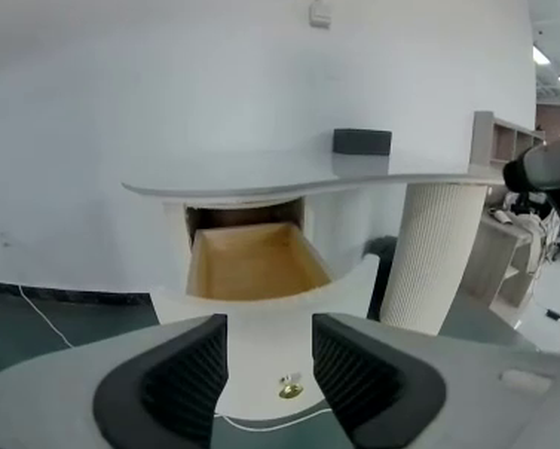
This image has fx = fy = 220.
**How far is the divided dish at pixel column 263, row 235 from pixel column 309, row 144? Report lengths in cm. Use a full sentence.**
I'd need a view that shows the divided dish, and this one doesn't.

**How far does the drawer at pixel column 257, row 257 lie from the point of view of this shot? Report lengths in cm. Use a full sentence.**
The distance from the camera to the drawer at pixel column 257, row 257 comes out to 52.8 cm.

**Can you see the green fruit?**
no

